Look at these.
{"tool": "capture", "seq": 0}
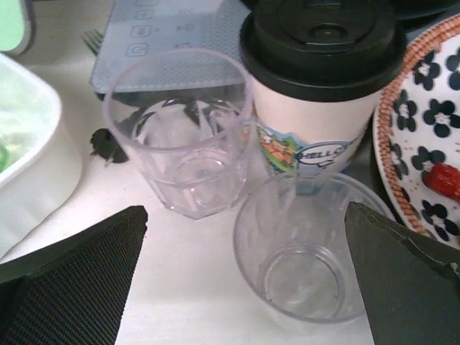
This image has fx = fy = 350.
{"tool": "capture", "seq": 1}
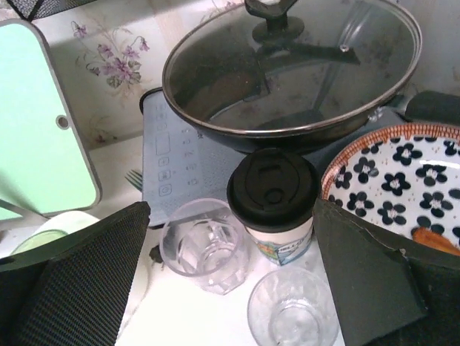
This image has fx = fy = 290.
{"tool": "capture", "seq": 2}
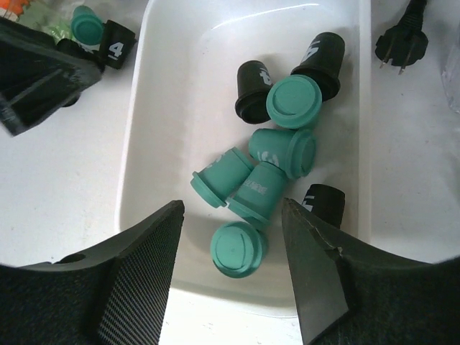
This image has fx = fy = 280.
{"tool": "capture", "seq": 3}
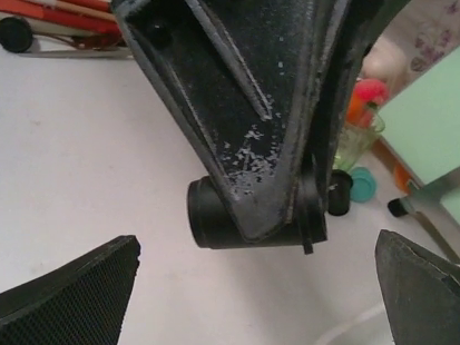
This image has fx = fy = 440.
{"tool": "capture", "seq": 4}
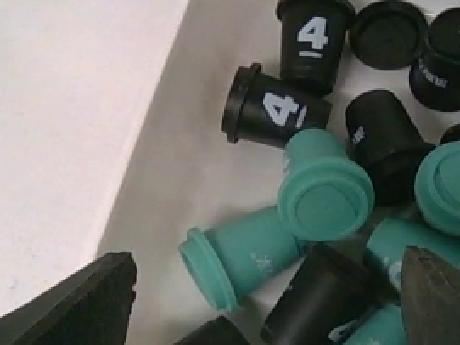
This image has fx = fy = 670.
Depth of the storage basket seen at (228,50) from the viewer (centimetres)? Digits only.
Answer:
30.3
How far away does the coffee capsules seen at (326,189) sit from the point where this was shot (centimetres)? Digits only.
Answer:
24.1
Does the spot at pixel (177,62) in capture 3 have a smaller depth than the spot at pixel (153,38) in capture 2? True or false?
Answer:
True.
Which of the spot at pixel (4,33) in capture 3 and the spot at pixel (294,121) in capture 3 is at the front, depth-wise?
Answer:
spot at pixel (294,121) in capture 3
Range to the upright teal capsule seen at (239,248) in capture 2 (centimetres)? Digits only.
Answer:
17.8
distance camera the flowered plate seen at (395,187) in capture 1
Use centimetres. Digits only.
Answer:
30.6
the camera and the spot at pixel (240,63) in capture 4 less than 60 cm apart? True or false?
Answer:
True.
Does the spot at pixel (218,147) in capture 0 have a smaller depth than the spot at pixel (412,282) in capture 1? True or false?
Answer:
False.
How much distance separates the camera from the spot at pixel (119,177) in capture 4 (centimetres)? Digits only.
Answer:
23.3
